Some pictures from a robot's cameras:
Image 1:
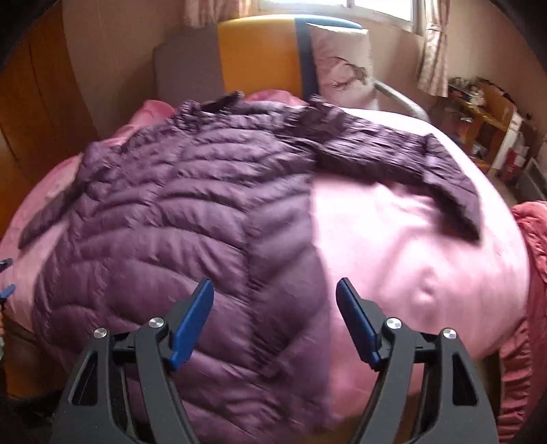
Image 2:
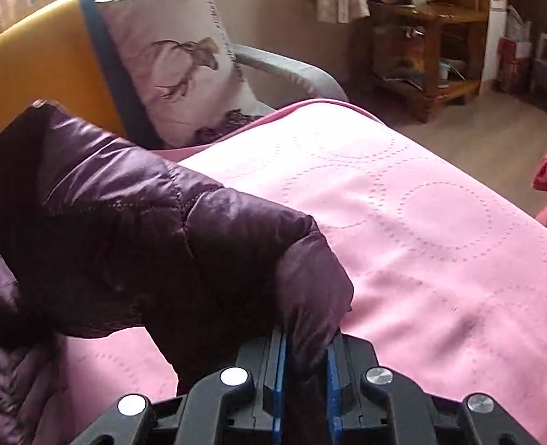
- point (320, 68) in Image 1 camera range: 76.7 cm
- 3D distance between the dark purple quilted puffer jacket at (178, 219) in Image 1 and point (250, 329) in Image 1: 14.1 cm
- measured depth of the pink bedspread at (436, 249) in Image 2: 28.7 cm
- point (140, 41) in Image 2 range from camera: 77.1 cm
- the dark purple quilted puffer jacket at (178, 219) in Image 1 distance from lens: 21.6 cm
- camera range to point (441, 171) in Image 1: 19.6 cm
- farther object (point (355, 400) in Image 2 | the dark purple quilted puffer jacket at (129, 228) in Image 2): the dark purple quilted puffer jacket at (129, 228) in Image 2
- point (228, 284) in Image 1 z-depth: 16.8 cm
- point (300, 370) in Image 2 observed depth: 8.8 cm
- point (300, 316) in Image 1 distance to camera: 14.9 cm
